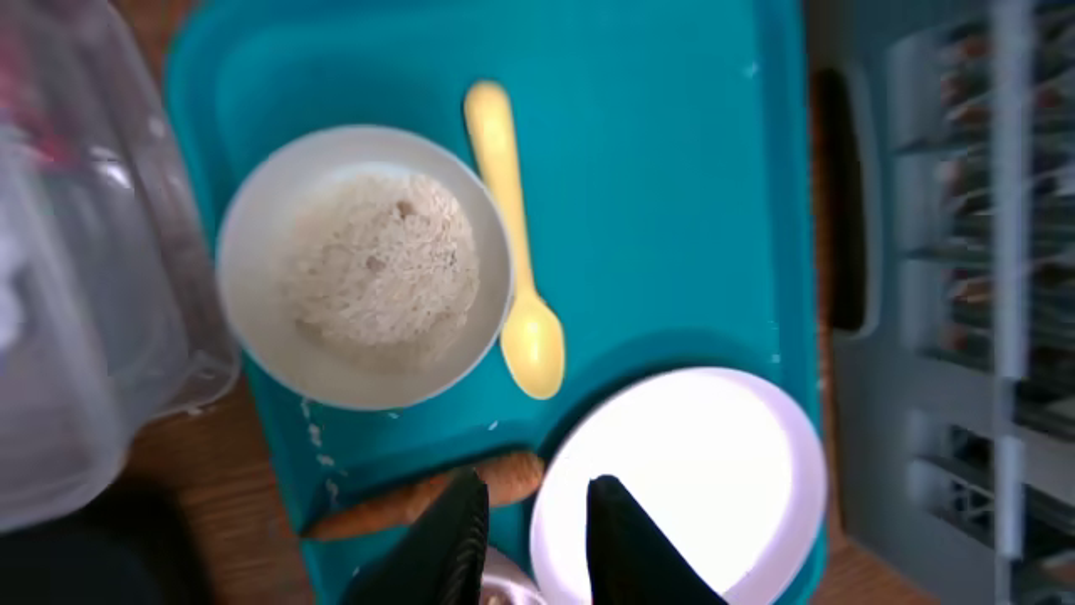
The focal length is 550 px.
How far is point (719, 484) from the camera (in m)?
0.34
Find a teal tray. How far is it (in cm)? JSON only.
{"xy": [655, 86], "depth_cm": 28.5}
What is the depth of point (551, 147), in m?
0.28
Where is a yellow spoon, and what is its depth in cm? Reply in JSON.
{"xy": [531, 335], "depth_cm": 28.5}
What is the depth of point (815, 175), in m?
0.32
